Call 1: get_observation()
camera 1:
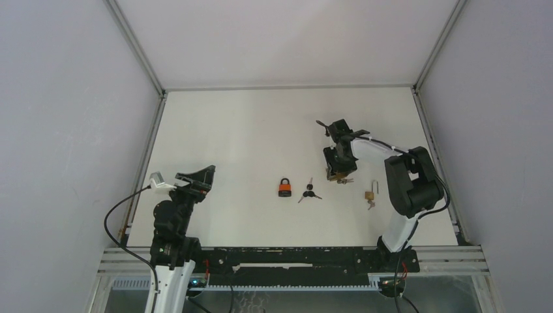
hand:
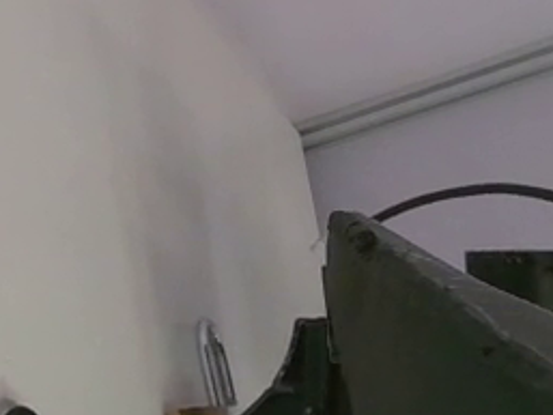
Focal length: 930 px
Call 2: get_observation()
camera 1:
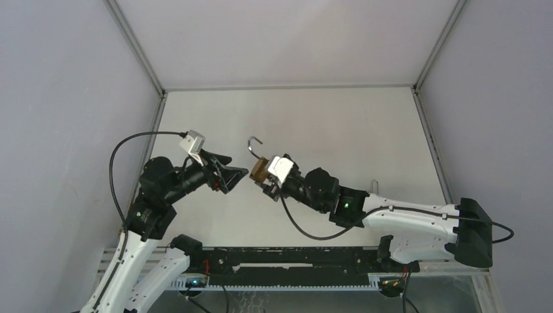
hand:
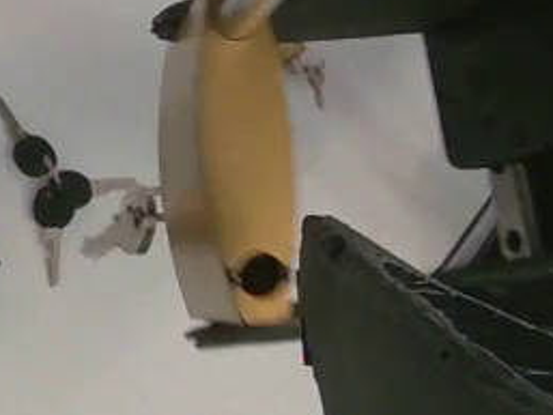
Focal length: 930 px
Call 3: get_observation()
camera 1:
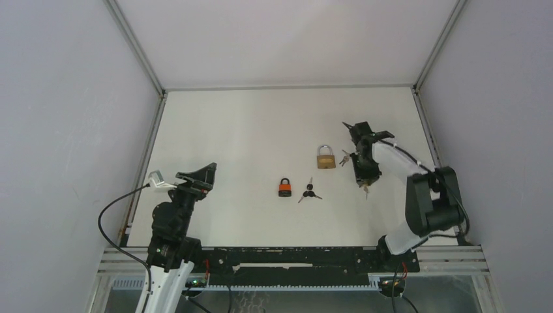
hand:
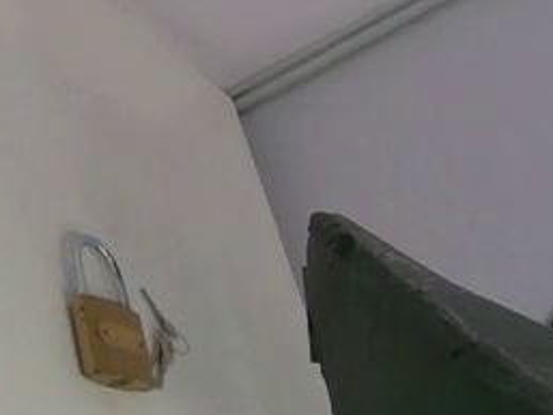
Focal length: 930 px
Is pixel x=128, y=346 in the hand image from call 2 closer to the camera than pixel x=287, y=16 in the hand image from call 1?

Yes.

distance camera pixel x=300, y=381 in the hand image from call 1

53.1 cm.

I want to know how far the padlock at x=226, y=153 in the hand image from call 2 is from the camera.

18.0 cm.

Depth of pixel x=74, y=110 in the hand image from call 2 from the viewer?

52.4 cm.

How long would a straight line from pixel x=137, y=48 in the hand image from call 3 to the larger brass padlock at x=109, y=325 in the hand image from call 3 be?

38.5 cm.

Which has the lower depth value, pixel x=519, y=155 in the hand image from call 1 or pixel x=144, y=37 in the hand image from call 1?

Pixel x=144, y=37 in the hand image from call 1.

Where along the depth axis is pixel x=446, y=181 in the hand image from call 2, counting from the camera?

66.7 cm.

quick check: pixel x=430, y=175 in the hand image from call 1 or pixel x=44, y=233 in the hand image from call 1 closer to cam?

Pixel x=44, y=233 in the hand image from call 1.

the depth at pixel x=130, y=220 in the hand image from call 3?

69.2 cm.

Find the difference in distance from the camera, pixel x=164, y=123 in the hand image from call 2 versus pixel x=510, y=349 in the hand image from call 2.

9.1 cm.

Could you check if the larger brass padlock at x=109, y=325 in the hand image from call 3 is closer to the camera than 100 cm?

Yes.

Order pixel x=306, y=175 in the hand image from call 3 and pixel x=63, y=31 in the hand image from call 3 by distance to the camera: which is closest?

Pixel x=63, y=31 in the hand image from call 3.

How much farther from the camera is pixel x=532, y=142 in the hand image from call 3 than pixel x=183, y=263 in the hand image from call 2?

81.2 cm.

